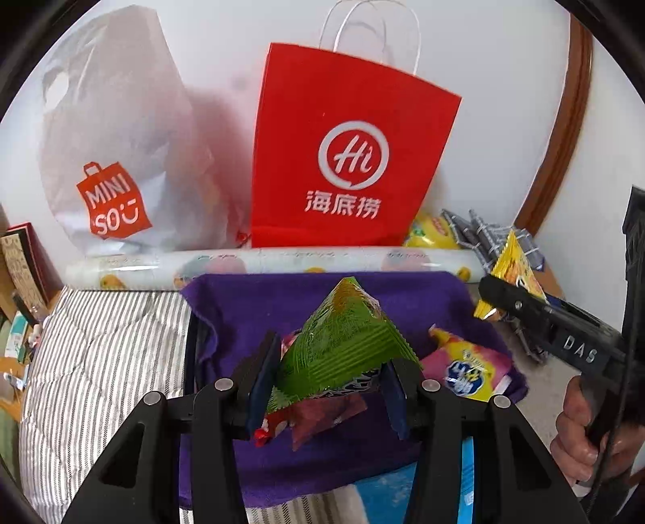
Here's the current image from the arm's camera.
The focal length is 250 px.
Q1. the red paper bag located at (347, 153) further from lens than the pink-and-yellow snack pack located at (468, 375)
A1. yep

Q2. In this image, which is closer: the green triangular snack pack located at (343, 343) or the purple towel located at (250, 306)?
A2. the green triangular snack pack

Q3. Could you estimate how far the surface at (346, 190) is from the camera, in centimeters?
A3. 29.2 centimeters

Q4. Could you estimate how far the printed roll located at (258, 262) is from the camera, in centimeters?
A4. 26.1 centimeters

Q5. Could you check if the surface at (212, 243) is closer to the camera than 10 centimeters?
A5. nope

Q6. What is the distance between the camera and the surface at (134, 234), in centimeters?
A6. 21.6 centimeters

